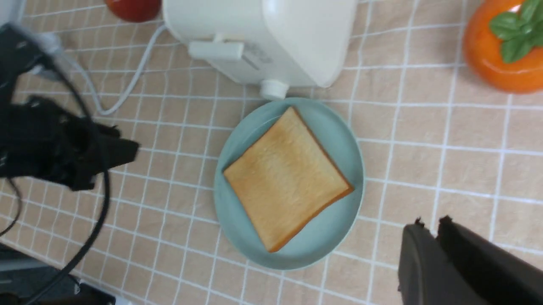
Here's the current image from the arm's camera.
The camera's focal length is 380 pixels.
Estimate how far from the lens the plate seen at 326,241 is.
About 15.8 inches.

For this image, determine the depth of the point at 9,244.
About 28.0 inches.

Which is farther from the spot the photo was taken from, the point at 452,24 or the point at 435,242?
The point at 452,24.

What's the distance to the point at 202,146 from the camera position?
About 20.3 inches.

